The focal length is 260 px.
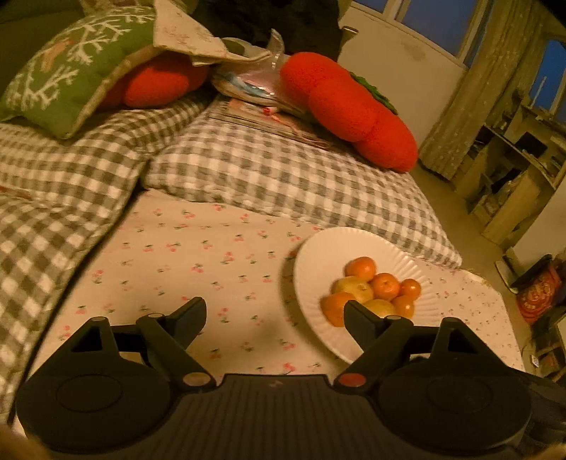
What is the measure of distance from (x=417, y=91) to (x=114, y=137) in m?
2.280

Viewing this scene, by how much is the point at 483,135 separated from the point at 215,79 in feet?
7.504

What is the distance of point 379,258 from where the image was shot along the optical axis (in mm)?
355

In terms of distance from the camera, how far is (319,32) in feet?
2.420

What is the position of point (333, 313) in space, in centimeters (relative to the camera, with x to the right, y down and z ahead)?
(5.9, 7.1, 25.2)

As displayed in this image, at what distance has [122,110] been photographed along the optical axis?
389mm

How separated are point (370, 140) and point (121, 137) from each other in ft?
1.338

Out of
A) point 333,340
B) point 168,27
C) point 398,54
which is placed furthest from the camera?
point 398,54

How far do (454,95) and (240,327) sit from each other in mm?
2475

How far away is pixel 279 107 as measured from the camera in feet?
1.678

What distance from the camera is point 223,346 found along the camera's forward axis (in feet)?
0.793

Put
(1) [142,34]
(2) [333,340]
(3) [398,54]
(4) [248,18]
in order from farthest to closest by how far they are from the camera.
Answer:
(3) [398,54], (4) [248,18], (1) [142,34], (2) [333,340]

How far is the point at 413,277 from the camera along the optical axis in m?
0.336

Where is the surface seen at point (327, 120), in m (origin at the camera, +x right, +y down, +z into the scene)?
(0.092, -0.213, 0.420)

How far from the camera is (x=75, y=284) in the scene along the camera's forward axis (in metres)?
0.227

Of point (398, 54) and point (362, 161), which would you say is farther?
point (398, 54)

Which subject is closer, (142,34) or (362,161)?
(142,34)

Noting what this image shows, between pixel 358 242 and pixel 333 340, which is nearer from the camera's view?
pixel 333 340

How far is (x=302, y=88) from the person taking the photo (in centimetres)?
41.6

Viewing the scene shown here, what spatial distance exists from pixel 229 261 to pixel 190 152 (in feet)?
0.552

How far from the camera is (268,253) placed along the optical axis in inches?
13.31

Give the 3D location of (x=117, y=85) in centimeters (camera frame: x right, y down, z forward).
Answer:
(-27.4, -27.2, 33.7)

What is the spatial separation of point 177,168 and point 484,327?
59.2cm
